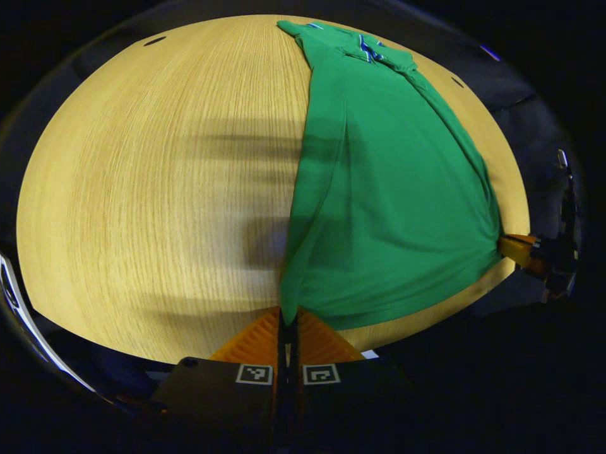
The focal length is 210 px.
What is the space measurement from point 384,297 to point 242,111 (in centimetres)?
21.4

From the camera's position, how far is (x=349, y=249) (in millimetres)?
148

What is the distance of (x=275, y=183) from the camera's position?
14.1 centimetres

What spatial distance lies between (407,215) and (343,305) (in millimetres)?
104

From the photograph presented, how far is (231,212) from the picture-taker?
5.20 inches

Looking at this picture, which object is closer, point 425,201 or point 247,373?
point 247,373

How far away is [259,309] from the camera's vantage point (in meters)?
0.13

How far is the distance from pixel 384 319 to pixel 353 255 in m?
0.08

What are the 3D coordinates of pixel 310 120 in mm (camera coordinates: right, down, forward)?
(8, -106, 154)

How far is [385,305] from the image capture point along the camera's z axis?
15.3 cm

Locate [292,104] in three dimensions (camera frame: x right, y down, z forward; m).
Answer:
(-0.008, -0.124, 0.149)

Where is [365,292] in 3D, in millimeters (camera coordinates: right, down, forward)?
(50, 58, 147)

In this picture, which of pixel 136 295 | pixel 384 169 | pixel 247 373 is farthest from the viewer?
pixel 384 169

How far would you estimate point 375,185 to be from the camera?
16.0 cm

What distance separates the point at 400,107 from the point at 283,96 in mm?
143

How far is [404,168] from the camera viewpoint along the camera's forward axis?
17.1cm

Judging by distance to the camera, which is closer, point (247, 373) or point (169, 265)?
point (247, 373)

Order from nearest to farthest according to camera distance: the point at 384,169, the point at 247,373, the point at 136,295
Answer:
1. the point at 247,373
2. the point at 136,295
3. the point at 384,169

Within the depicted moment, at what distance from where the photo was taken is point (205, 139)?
0.13 m

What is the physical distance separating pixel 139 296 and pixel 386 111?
31.0cm

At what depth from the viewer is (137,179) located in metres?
0.11

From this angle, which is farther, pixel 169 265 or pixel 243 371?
pixel 169 265

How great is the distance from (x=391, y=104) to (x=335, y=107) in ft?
0.27
